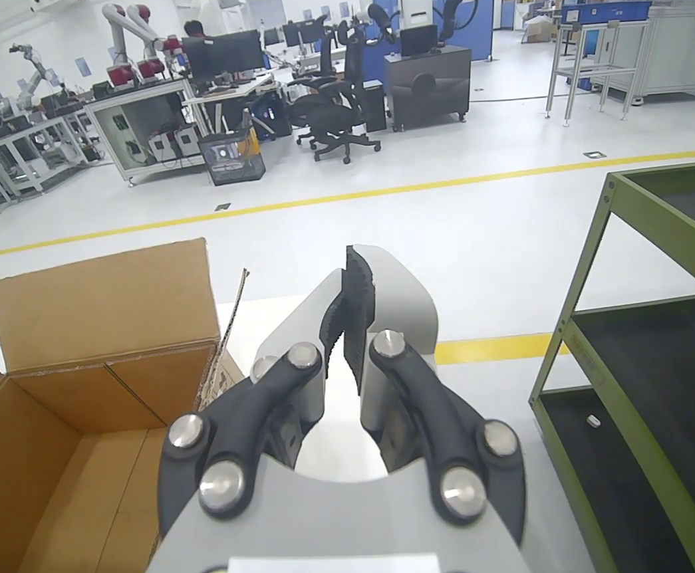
[request] Which one is closer up, the spot at (340, 412) or the spot at (609, 76)?
[reply] the spot at (340, 412)
[request] camera to the spot at (488, 29) distance pls
I need it in m.
[reply] about 4.32 m
[request] How far is the spot at (330, 167) from where the picture was taken? I need it in m.
[reply] about 2.77 m
